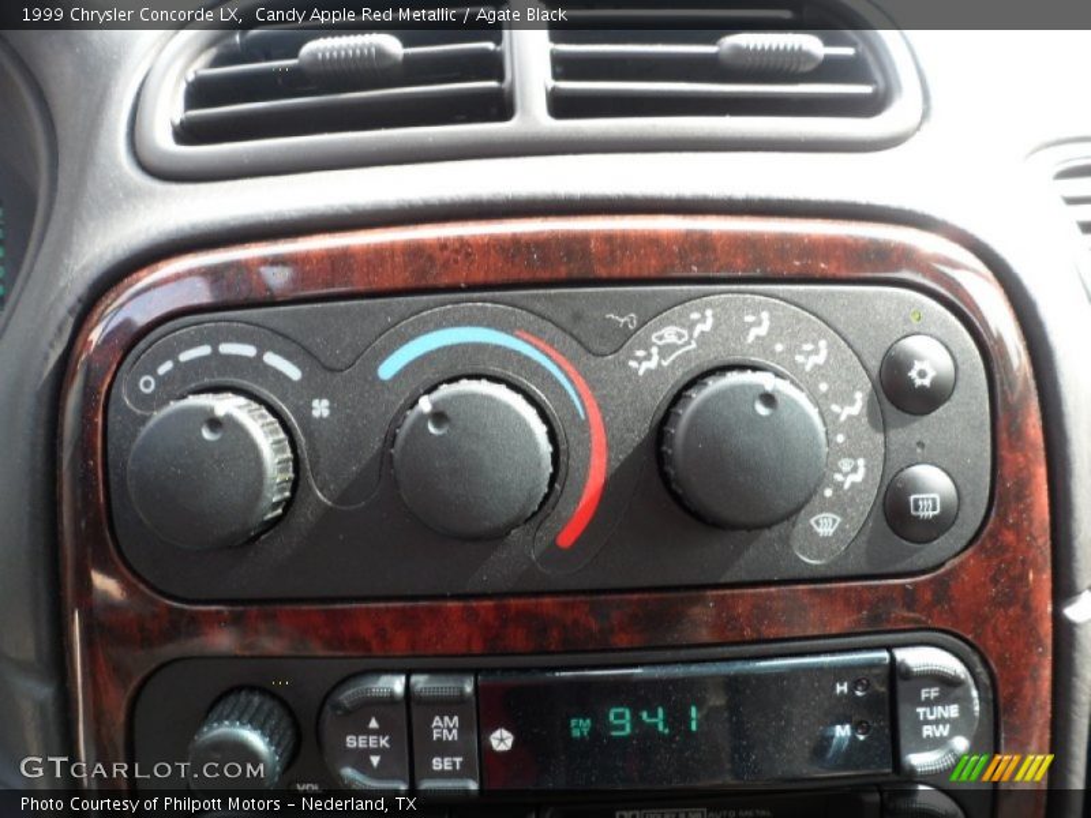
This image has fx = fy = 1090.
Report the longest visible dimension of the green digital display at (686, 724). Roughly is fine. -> Approximately 94 millimeters.
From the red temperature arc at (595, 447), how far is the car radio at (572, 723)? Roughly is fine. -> Approximately 64 millimeters.
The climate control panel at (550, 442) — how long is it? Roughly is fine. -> Approximately 198 millimeters.
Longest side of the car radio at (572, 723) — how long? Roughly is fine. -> Approximately 197 millimeters.
